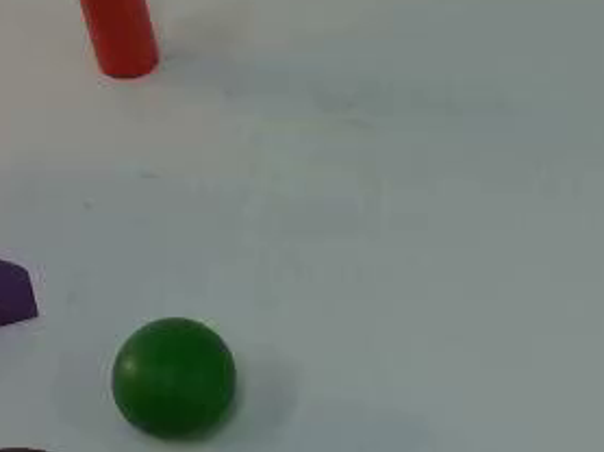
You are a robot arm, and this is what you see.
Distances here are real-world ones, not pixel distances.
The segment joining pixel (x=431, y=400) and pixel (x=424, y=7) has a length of 25.6 cm.
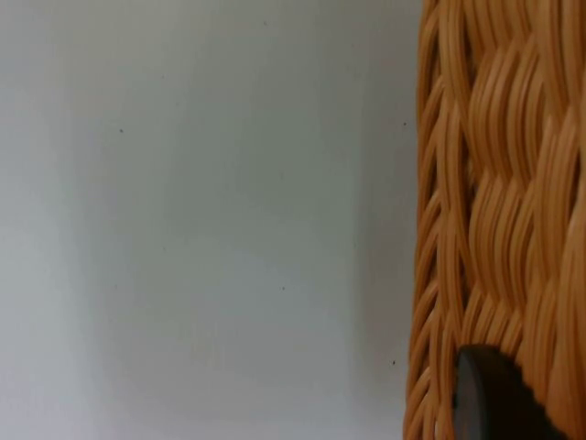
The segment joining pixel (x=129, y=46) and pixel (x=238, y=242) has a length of 9.2 cm.
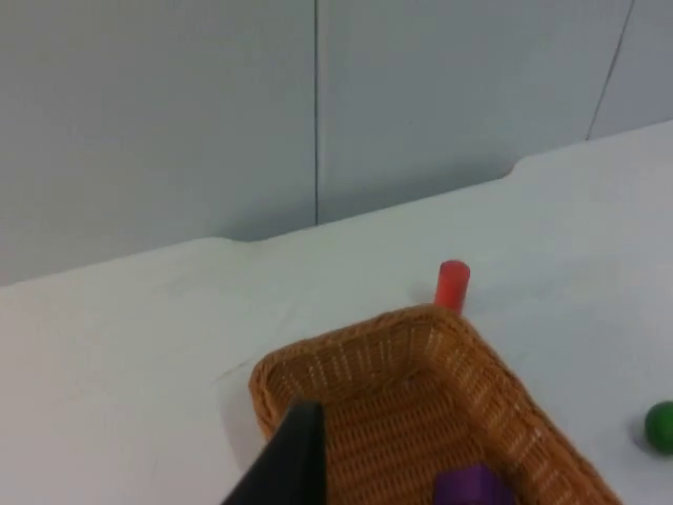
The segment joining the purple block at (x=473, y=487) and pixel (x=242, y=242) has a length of 39.0 cm.
